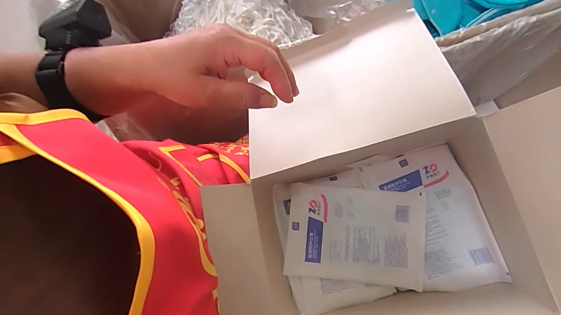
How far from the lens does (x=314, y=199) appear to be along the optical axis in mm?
413

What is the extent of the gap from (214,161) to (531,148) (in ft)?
1.346

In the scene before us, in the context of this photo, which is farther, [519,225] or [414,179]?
[414,179]

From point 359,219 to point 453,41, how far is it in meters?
0.407

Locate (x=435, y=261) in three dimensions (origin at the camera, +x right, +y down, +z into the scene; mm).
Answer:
(215, 144, 389)

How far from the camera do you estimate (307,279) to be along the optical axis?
15.61 inches

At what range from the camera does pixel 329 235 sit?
40.5cm

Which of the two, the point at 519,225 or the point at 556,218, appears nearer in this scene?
the point at 556,218

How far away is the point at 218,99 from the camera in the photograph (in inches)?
9.41

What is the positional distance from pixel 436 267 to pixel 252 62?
0.365 m

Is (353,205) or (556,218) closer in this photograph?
(556,218)

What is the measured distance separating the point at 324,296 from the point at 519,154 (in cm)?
28.7

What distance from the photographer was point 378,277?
0.394m

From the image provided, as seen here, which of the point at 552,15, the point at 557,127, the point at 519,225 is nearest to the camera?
the point at 557,127

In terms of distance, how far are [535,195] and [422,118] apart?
12.5 centimetres

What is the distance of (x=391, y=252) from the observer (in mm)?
398

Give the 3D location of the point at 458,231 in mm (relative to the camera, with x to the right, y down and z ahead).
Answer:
(243, 101, 384)

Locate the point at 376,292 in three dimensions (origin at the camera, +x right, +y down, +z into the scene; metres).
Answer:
(0.137, 0.191, 0.399)

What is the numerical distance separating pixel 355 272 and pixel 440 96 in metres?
0.253

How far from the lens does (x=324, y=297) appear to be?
393 mm

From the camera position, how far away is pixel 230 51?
22.3cm

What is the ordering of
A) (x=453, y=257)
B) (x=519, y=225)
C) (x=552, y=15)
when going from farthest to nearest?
(x=552, y=15), (x=453, y=257), (x=519, y=225)

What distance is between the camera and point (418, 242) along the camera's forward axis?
0.400 meters
